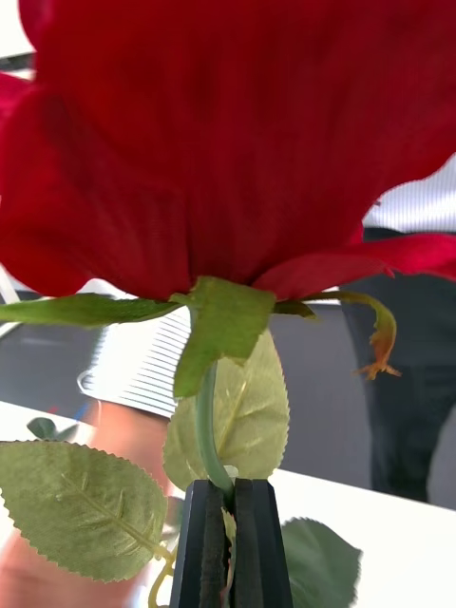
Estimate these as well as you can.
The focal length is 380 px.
Between the surface at (289, 531) and the surface at (14, 414), which is further from where the shot was taken? -> The surface at (14, 414).
Check whether the surface at (46, 332) lies at a greater depth than the surface at (36, 382). (yes/no) -> Yes.
Report the depth value at the surface at (311, 547). Use inches. -> Approximately 14.0 inches.
Am I right that the surface at (358, 439) is closer to the camera than the surface at (75, 431), or not? (yes/no) -> No.
Find the real distance, not the image one, between the surface at (358, 439) and the surface at (46, 332). Use inches. -> Approximately 78.3 inches.
How much distance lies between the surface at (14, 414) and the surface at (75, 431), point to point (inches)? -> Approximately 5.9 inches.
